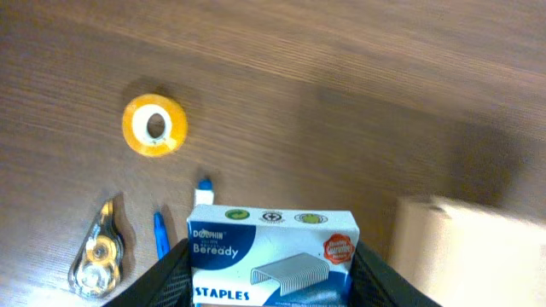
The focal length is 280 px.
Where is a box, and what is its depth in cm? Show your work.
Pixel: (271, 255)
Edges: (190, 253), (352, 260)
Span in pixels = √((352 - 190)² + (260 - 253)²) = 162 px
Real span ≈ 4.8 cm
Distance = focal length × real span / span in pixels = 280 × 4.8 / 162 = 8.3 cm
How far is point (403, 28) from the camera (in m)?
0.26
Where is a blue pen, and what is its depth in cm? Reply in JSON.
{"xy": [159, 230], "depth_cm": 26.7}
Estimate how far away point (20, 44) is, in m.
0.26
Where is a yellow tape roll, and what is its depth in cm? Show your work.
Pixel: (150, 105)
Edges: (122, 125), (187, 125)
Span in pixels = 187 - 122 = 65 px
Real span ≈ 5.6 cm
Distance = focal length × real span / span in pixels = 280 × 5.6 / 65 = 24.1 cm
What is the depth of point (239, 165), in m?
0.27
